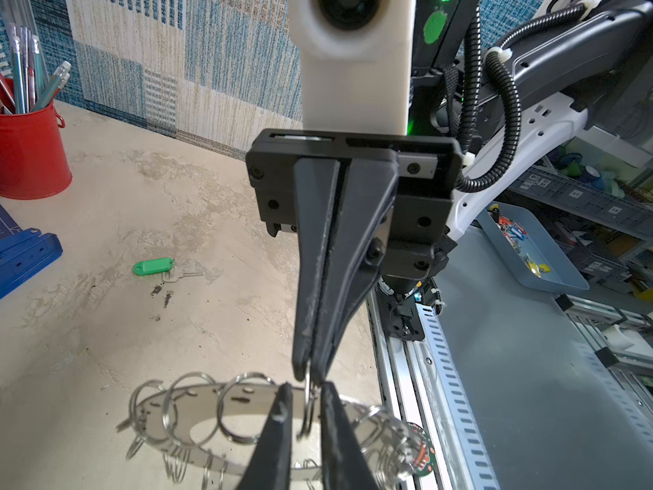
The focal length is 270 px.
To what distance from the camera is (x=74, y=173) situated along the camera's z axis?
16.00 inches

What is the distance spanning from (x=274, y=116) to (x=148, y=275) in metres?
0.43

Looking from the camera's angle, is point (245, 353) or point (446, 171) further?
point (245, 353)

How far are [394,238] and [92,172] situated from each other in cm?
51.6

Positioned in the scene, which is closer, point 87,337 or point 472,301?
point 87,337

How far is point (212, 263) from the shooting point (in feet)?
1.31

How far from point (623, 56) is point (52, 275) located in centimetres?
64.1

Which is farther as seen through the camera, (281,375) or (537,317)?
(537,317)

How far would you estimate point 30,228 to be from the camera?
0.30m

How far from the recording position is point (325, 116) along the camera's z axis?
134 mm

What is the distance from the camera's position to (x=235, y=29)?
1.659ft

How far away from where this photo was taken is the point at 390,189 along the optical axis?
4.47 inches

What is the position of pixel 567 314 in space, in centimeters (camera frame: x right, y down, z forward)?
(55.3, 14.8, 68.5)

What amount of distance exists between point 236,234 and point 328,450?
1.387ft

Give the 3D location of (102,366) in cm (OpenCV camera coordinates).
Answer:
(-23.0, 11.6, 26.7)

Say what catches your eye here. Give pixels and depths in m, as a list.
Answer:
- green-tagged silver key (153, 268): 0.353 m

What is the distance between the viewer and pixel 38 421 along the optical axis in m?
0.22

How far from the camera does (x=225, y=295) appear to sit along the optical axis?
0.37m
